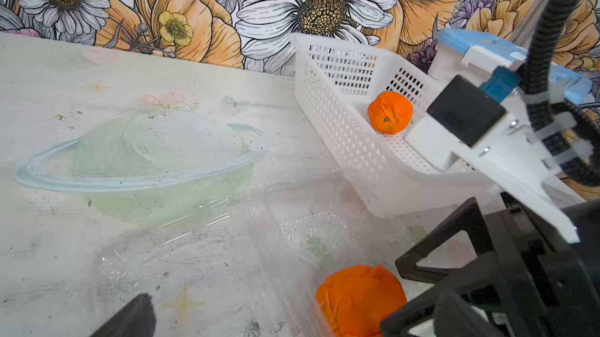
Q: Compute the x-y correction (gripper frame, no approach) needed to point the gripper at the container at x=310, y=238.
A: The alignment correction needed for the container at x=310, y=238 in the gripper's own frame is 0.012m to the right and 0.127m down.
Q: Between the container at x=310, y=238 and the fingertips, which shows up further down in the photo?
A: In the photo, the fingertips appear further down.
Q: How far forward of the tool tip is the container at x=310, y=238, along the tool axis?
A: Only counting the approach direction, the container at x=310, y=238 is forward of the fingertip plane by 0.167m.
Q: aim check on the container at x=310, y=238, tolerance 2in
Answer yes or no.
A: no
